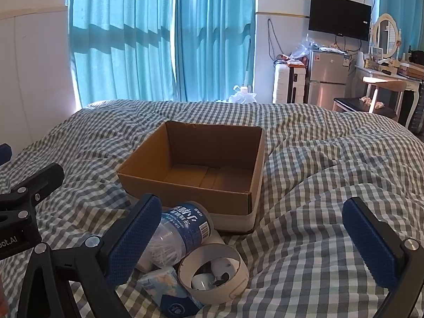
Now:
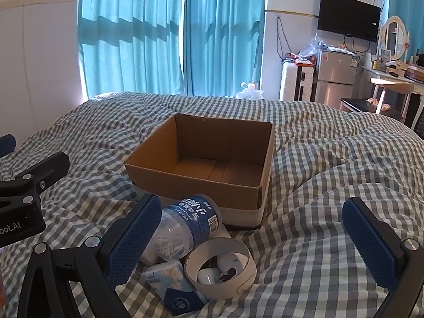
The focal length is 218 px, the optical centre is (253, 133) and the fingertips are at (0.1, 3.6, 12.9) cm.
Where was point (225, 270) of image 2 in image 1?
[219, 275]
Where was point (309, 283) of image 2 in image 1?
[300, 286]
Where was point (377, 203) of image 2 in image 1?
[369, 204]
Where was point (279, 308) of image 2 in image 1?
[271, 312]
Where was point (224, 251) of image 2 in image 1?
[217, 256]
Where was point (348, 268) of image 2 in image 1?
[339, 271]
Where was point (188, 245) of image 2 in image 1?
[181, 252]
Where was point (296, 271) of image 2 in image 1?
[287, 275]
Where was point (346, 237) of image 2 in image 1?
[339, 240]
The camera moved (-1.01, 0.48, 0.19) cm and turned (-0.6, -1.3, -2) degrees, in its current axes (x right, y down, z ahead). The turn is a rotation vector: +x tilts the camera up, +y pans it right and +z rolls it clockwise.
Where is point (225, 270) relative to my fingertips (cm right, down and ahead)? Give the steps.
In image 1: (219, 275)
Lens distortion: too large to triangulate
Depth by eye ≈ 24.0 cm
Right of the camera ≈ -3.6 cm
Down from the camera ≈ 17.7 cm
Offset = (right, down, depth) - fingertips = (-3.6, 17.7, 24.0) - (0.1, 3.6, 12.9) = (-3.7, 14.1, 11.1) cm
If I closed now, would that point be between the fingertips? no
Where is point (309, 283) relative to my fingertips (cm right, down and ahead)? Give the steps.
In image 1: (300, 286)
Lens distortion: too large to triangulate
Depth by eye ≈ 17.3 cm
Right of the camera ≈ 5.5 cm
Down from the camera ≈ 14.8 cm
Offset = (right, down, depth) - fingertips = (5.5, 14.8, 17.3) - (0.1, 3.6, 12.9) = (5.4, 11.2, 4.4) cm
If I closed now, would that point be between the fingertips? no
